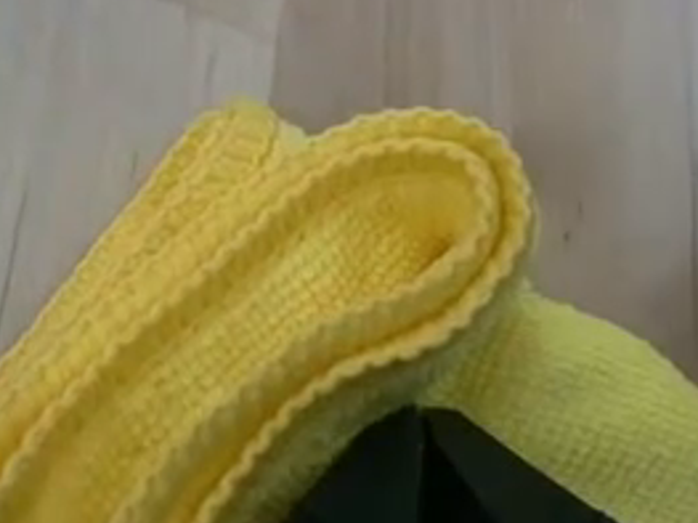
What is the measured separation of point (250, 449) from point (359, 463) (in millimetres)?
11

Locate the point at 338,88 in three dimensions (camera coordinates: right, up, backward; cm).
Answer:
(-0.1, 2.0, -10.2)

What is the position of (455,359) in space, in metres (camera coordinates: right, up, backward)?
(0.013, -0.012, -0.103)

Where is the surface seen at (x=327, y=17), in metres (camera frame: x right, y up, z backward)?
(-0.003, 0.029, -0.103)

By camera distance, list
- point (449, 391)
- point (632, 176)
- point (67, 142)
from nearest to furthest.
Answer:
point (67, 142)
point (449, 391)
point (632, 176)

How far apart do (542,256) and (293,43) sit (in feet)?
0.139

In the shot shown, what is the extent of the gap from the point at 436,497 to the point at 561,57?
67 millimetres

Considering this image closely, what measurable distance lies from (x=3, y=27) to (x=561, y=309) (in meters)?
0.074

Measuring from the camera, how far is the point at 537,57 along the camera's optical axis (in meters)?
0.121

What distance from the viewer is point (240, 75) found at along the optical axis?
0.313ft

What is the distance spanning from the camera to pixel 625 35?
132 mm

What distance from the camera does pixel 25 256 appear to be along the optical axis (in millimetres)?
81

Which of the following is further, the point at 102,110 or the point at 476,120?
the point at 476,120

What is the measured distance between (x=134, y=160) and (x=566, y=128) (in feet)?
0.204

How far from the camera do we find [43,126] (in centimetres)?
8.4

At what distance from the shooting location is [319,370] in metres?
0.091

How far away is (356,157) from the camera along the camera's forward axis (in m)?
0.099

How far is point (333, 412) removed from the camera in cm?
9.1

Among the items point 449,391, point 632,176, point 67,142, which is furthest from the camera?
point 632,176

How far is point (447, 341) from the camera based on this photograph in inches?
3.81

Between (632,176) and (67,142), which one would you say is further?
(632,176)

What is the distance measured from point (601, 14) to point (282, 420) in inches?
3.20
